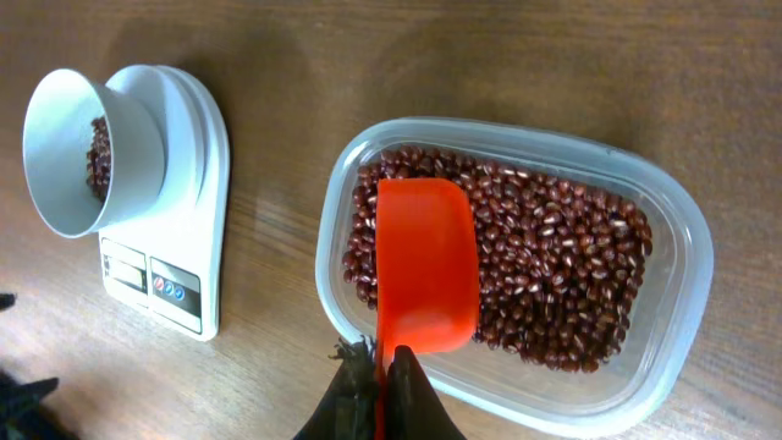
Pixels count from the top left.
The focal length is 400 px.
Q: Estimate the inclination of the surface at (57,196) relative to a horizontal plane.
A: 75 deg
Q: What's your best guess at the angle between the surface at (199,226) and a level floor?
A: 15 deg
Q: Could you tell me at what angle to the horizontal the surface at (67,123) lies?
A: 76 deg
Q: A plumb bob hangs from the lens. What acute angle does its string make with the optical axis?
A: 26 deg
